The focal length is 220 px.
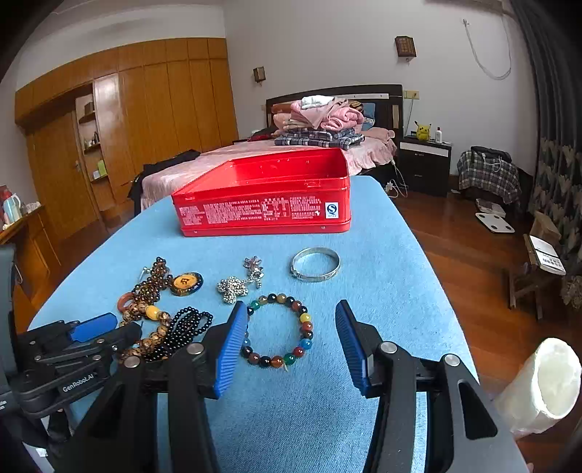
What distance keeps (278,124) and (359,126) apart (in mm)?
731

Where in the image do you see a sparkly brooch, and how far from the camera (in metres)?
(236, 283), 0.187 metres

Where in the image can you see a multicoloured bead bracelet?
(278, 331)

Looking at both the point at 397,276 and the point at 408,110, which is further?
the point at 408,110

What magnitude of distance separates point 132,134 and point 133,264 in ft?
10.24

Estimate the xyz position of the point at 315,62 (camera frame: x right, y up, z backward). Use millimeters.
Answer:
(290, 2244, -2003)

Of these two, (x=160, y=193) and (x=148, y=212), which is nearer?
(x=148, y=212)

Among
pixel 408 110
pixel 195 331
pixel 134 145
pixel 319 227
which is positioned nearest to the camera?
pixel 195 331

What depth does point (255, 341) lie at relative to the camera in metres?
0.15

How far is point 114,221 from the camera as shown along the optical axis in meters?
2.37

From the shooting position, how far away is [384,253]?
0.22 metres

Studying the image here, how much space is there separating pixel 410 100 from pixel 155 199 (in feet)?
7.88

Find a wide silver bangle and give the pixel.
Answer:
(316,263)

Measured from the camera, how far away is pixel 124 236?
35.6cm

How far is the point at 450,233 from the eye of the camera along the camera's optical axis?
1.12 metres

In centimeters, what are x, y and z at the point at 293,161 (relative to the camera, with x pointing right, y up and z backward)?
(0.4, 17.7, -43.6)

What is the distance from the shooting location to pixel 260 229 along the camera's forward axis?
0.28 metres

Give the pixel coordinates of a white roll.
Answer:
[542, 385]

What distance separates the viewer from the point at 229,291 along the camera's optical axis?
181mm

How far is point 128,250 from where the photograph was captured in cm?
29.8

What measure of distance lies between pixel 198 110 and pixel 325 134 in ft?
8.74
